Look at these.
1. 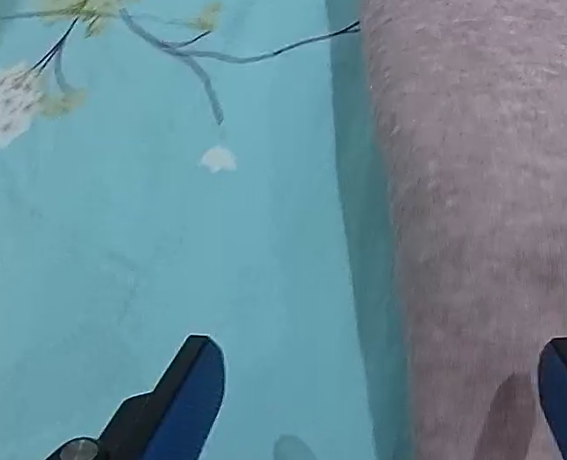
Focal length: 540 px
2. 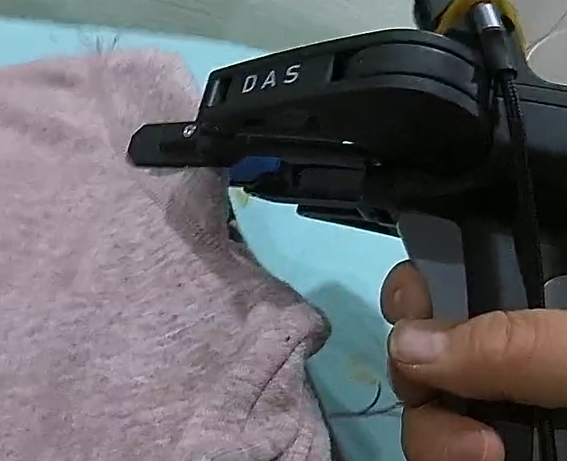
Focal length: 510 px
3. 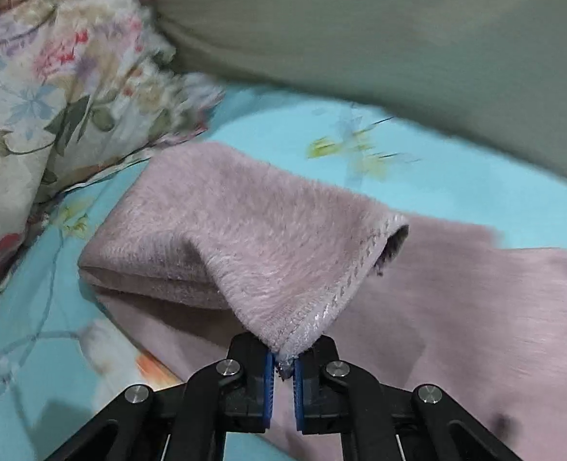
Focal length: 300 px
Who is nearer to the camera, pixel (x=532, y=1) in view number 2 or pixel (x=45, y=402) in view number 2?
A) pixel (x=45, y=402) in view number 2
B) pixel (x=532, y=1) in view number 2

A

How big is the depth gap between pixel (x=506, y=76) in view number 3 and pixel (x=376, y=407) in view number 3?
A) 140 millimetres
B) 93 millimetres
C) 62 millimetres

A

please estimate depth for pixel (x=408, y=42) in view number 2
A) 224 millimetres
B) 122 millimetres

B

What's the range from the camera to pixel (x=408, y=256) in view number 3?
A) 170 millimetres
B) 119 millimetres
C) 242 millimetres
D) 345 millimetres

A

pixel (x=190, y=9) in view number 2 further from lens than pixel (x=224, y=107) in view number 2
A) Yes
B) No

A

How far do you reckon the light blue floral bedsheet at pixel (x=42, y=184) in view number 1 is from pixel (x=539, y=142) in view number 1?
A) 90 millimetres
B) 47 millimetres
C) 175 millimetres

C

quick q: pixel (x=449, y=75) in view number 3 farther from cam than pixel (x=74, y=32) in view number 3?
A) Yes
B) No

A

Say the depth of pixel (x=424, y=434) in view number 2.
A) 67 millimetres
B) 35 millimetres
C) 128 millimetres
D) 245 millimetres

C

